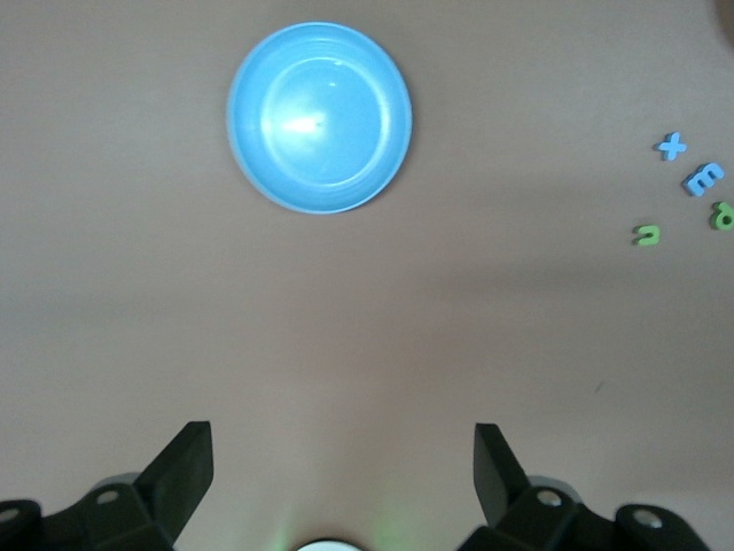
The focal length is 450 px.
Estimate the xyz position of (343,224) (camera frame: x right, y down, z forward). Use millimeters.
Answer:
(-33, -68, 540)

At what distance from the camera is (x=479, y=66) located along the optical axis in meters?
0.488

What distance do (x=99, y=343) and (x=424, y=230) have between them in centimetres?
45.7

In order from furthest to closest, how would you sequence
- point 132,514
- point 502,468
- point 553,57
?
point 553,57
point 502,468
point 132,514

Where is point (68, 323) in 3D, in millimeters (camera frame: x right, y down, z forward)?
(-401, 57, 584)

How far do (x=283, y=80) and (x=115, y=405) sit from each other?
491 mm

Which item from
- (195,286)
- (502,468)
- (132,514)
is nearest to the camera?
(132,514)

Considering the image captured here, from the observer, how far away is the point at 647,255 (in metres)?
0.542

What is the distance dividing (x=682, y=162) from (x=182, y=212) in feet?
1.950

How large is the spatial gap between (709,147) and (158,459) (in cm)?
62.3

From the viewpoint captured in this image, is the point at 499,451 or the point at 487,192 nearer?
the point at 499,451

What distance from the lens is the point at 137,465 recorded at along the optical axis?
64.4cm

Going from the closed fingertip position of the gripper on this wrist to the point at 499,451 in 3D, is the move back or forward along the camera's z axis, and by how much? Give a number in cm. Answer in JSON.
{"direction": "back", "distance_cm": 3.6}

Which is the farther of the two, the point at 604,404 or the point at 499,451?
the point at 604,404

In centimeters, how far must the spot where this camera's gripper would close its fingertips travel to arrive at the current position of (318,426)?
47.9

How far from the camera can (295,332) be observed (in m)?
0.580

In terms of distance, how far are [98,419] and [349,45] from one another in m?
0.597

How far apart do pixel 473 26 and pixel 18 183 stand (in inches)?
22.16

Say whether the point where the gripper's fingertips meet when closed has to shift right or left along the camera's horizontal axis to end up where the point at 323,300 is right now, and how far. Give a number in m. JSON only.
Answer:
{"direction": "left", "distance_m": 0.049}

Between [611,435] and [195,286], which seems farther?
[611,435]

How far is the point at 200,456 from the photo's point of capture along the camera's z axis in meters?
0.142

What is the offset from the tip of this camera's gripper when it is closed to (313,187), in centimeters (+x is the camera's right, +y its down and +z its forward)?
(-5.6, -17.0, 35.4)

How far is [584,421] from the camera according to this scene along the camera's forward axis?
60.7 cm

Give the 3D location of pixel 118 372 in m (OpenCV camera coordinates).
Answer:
(-0.344, 0.126, 0.603)

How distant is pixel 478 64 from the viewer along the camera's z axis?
0.487 metres

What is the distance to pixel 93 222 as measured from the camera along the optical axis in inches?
21.49

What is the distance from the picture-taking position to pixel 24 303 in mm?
578
